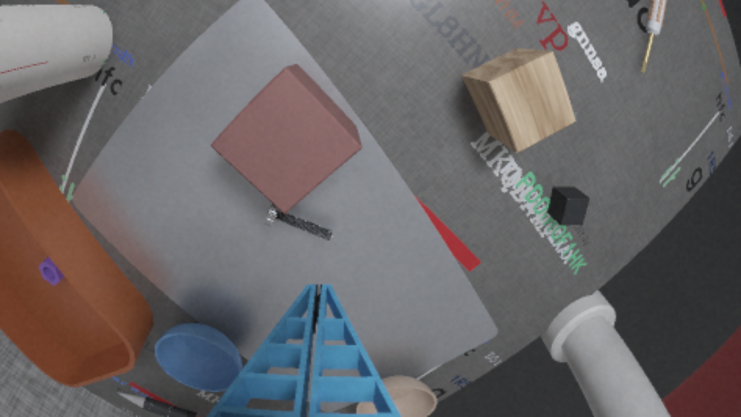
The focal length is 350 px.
how much further forward from fingertips to the nut
4.0 in.
Along the tool's pointing axis, how far past the tip is the block at pixel x=288, y=138?
2.7 in.
What is the current distance between the fingertips and the can?
7.3 in.
How far should you strafe to line up with the block at pixel x=288, y=138?
Left 0.7 in.
From the wrist camera, does the bowl at pixel x=199, y=356 show up left or right of the gripper?
Left.
Compute the lateral displacement of the cube at pixel x=568, y=205 from the center of the fingertips.
Right 6.9 in.
Tool tip moves 3 in along its heading. Still short of the bowl at pixel x=199, y=356 afterwards? Write 1 for yes and 0 for no.
1
